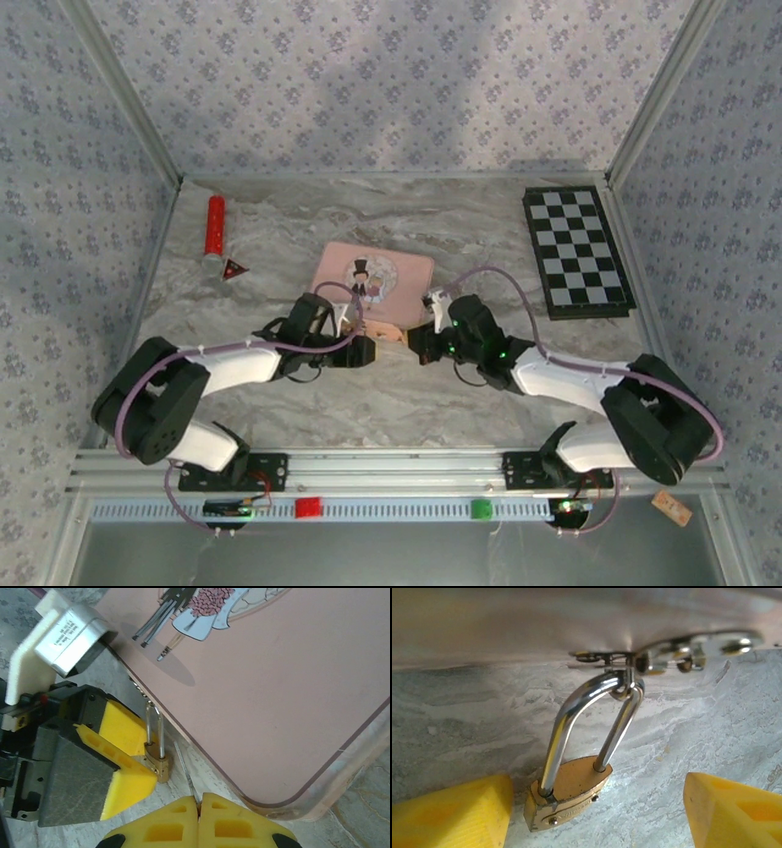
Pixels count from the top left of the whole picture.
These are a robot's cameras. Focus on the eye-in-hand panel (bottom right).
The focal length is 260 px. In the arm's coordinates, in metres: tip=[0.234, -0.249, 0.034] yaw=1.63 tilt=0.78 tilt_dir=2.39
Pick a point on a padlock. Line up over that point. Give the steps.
Padlock: pixel (568, 792)
Going straight down, the gripper lands at: (591, 785)
Gap right in the image ≈ -0.010 m
Gap up in the image ≈ -0.001 m
Image right, in the arm's axes = (cos(yaw), sin(yaw)) = (cos(1.63), sin(1.63)) = (-0.059, 0.998)
Image up, in the arm's axes = (-sin(yaw), cos(yaw)) = (-0.998, -0.059)
Move = gap right × image right + gap up × image up = -0.010 × (-0.059, 0.998) + (-0.001) × (-0.998, -0.059) = (0.002, -0.010) m
New position = tip + move = (0.234, -0.249) + (0.002, -0.010) = (0.236, -0.259) m
Distance to move = √(0.002² + (-0.010)²) = 0.010 m
Lined up before the move (within 0.02 m)? 0.010 < 0.02, so yes
